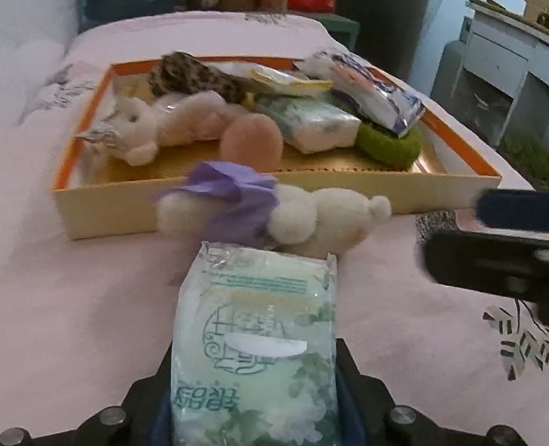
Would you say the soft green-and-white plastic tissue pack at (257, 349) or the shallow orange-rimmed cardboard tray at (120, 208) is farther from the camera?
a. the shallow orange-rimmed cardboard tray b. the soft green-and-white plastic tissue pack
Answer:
a. the shallow orange-rimmed cardboard tray
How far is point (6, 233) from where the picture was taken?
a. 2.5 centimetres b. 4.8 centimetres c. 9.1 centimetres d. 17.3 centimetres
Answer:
d. 17.3 centimetres
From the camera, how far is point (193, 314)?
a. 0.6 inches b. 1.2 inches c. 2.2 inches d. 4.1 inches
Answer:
d. 4.1 inches
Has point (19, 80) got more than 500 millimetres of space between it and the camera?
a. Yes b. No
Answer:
b. No
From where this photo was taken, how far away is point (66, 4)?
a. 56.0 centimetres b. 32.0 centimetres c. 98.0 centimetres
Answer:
a. 56.0 centimetres
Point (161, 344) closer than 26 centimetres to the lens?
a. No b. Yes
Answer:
b. Yes
